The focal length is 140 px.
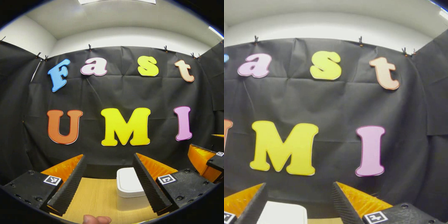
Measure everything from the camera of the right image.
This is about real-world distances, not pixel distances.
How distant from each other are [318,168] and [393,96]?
0.619 m

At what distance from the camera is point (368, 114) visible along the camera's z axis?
0.718m

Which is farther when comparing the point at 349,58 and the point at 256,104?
the point at 349,58

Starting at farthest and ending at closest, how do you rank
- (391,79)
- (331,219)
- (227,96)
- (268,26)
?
(268,26), (391,79), (227,96), (331,219)

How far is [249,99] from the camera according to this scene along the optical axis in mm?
640

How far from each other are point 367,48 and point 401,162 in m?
0.871

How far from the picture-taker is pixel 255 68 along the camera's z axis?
2.328 feet

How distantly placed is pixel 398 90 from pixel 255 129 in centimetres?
87.3

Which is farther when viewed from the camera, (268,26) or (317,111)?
(268,26)

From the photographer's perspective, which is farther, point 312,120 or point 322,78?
point 322,78

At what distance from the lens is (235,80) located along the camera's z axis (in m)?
0.660

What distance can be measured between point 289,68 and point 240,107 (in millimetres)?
389

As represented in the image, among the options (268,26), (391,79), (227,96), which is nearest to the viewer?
(227,96)

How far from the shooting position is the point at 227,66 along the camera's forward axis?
68.2cm

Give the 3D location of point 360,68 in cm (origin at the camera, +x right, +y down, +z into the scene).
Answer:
(16.8, -31.1, 80.7)

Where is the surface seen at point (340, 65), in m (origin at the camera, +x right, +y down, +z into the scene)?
(0.045, -0.329, 0.802)

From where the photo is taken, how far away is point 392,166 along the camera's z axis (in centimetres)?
64.6

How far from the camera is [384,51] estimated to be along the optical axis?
2.909 ft

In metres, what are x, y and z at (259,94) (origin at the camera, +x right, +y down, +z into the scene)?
(-0.420, -0.125, 0.660)

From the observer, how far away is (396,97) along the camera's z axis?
758 millimetres

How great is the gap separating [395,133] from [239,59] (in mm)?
1155

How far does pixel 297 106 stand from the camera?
686 millimetres

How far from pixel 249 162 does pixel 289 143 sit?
0.246m
